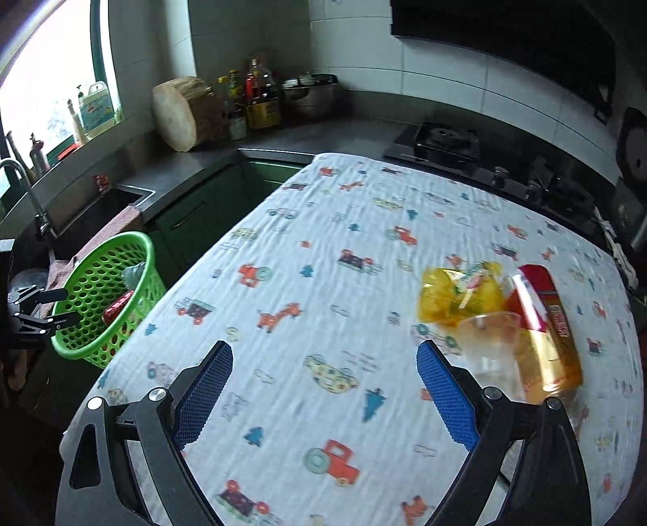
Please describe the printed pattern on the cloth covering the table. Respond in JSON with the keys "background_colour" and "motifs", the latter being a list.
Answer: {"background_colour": "white", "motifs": ["vehicles", "trees", "animals"]}
Which one is closer to the lens, the spot at pixel (458, 260) or the spot at pixel (259, 198), in this image?
Answer: the spot at pixel (458, 260)
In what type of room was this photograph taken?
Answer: A kitchen
What's the distance from my viewpoint to the cloth-covered table near (324, 243)?
Answer: roughly 329 mm
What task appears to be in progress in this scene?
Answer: Clearing packaging off a table
